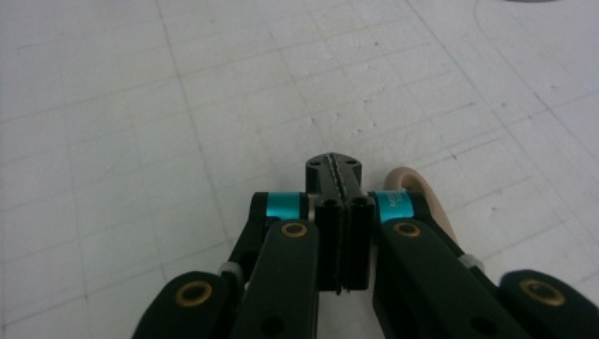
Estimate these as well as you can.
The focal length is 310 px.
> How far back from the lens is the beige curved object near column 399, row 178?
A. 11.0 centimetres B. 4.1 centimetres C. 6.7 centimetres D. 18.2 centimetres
A.
